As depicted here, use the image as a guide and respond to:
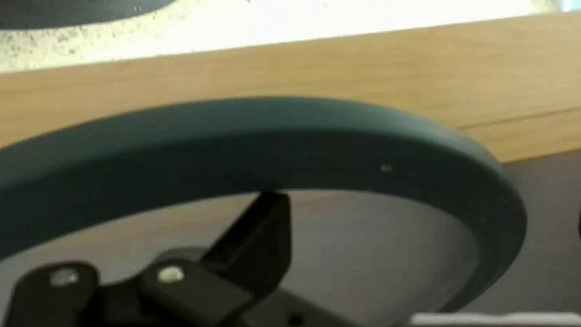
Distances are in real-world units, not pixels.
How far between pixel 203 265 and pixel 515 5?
65.0cm

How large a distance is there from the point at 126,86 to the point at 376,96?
0.281ft

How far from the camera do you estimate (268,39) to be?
0.596 meters

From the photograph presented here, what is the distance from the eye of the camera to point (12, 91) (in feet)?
0.628

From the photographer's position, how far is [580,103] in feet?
0.695

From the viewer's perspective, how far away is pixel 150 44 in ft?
1.887

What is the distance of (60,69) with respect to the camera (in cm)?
19.7

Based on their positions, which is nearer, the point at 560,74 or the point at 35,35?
the point at 560,74

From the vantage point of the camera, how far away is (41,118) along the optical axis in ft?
0.613

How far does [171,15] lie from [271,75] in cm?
42.8

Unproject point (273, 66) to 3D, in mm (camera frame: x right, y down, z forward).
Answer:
(-6, -35, 207)

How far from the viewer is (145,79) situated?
19.9 cm

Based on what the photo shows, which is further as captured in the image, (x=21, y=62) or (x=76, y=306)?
(x=21, y=62)

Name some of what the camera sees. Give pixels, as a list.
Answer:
- plastic plate (288,159)

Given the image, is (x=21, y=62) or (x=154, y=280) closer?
(x=154, y=280)

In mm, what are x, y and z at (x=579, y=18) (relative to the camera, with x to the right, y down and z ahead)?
(123, -61, 236)

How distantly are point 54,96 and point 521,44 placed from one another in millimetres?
174

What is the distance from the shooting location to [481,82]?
0.698ft
